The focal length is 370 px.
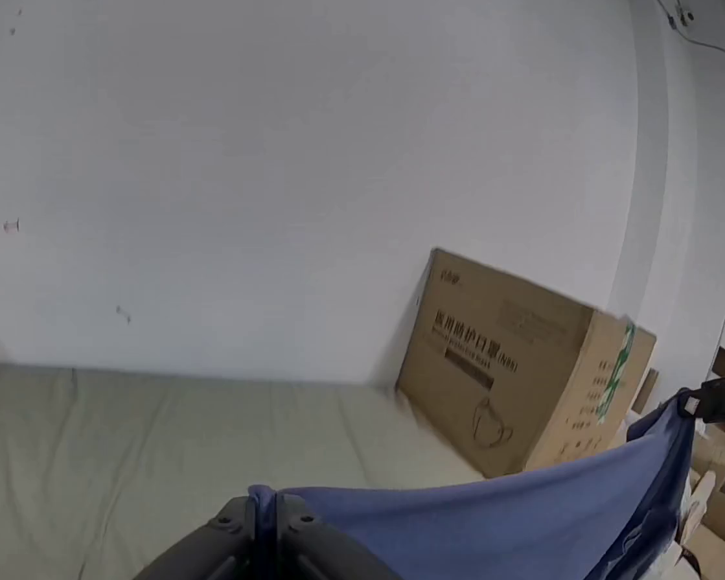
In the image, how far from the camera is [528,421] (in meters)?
0.822

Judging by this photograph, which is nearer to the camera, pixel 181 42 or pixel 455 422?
pixel 181 42

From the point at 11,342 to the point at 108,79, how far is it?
0.775 meters

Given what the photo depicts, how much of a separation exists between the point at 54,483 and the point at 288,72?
3.634 ft

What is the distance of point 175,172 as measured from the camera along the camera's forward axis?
32.73 inches

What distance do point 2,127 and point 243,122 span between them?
0.652 m

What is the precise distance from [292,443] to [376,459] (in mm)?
209

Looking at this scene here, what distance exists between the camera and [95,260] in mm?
777

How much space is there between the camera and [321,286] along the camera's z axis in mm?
1103

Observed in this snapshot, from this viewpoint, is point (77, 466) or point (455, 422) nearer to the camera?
point (77, 466)

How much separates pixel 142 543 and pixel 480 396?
88.2cm

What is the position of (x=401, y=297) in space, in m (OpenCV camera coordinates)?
(0.131, 0.022, 1.249)

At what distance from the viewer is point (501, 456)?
2.814ft

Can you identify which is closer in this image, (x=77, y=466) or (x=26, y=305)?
(x=77, y=466)

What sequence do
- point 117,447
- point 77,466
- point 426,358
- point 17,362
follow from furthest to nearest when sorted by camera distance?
1. point 426,358
2. point 17,362
3. point 117,447
4. point 77,466

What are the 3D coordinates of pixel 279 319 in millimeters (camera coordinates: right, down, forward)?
(-243, 86, 1064)

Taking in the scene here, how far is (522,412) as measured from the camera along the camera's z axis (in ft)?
2.770

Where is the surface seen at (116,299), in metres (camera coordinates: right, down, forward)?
(-0.642, 0.006, 0.825)

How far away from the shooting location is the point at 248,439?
75.2cm

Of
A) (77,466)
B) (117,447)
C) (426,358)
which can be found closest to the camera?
(77,466)

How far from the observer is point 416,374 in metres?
1.239

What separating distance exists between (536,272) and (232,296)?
127.3cm

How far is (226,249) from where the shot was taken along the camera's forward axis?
94.4cm
